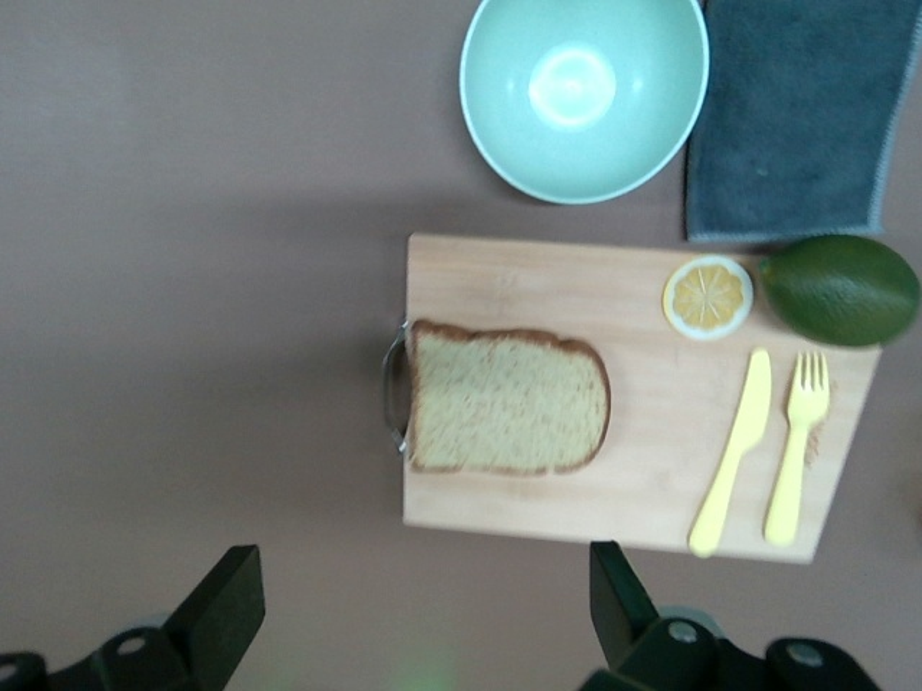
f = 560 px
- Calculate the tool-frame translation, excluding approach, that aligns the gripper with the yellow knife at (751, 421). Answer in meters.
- Go 0.222 m to the right and 0.022 m down.
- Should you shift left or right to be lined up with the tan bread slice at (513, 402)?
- Looks like right.
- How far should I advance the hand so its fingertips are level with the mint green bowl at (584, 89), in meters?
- About 0.200 m along the axis.
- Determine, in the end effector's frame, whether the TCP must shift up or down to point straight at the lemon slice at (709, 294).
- To aim directly at the lemon slice at (709, 294), the end effector must shift, in its own frame, up.
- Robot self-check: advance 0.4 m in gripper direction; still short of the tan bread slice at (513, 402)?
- No.
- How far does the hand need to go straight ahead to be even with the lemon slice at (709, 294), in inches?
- Looks like 8.6 in.
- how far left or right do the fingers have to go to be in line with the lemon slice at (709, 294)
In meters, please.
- Just about 0.178 m to the right.
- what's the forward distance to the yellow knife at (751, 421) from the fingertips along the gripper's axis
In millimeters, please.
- 237 mm along the approach axis.
